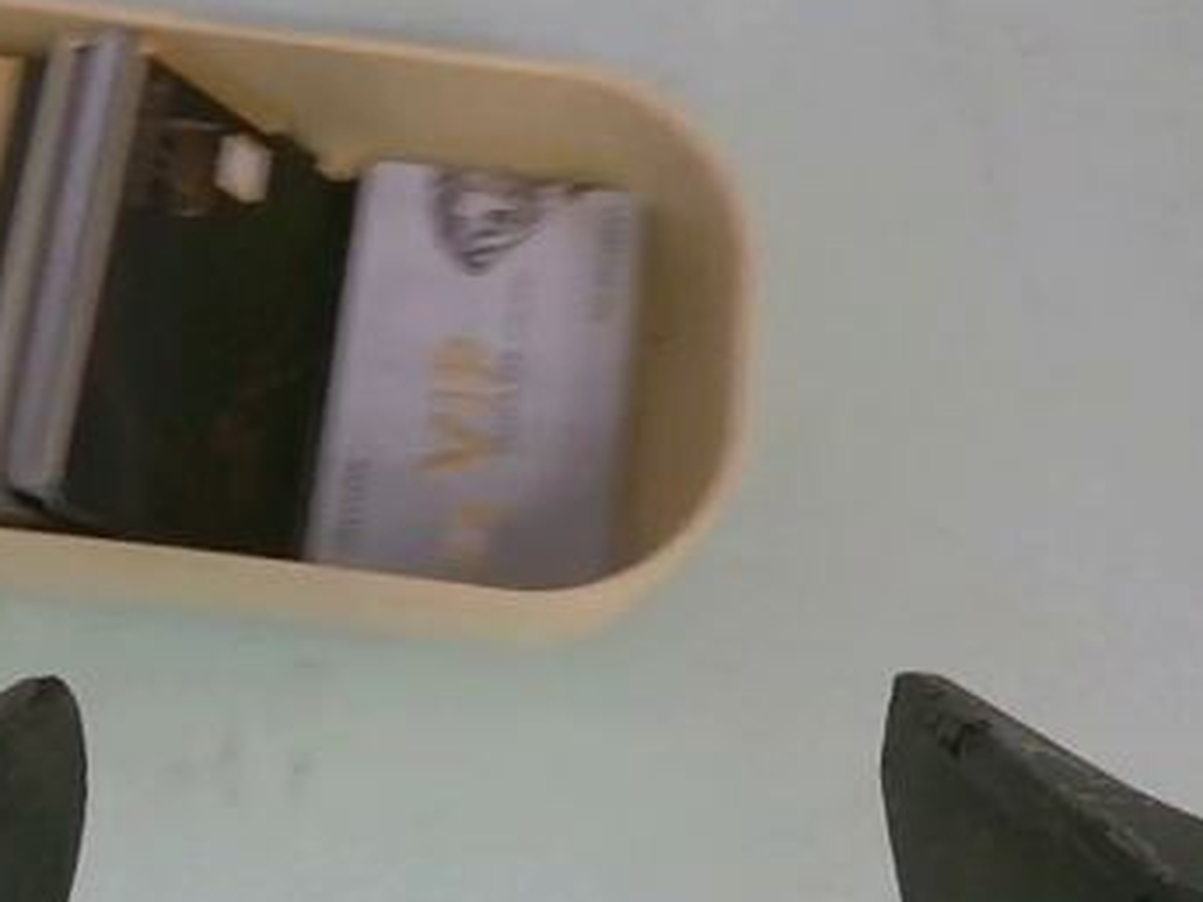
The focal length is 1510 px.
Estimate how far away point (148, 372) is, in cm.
25.7
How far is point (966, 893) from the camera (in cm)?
12.5
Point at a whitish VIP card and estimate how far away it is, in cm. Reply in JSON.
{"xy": [494, 263], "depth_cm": 29.3}
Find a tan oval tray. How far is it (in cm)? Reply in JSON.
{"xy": [382, 99], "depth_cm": 28.3}
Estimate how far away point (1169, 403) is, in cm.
31.2
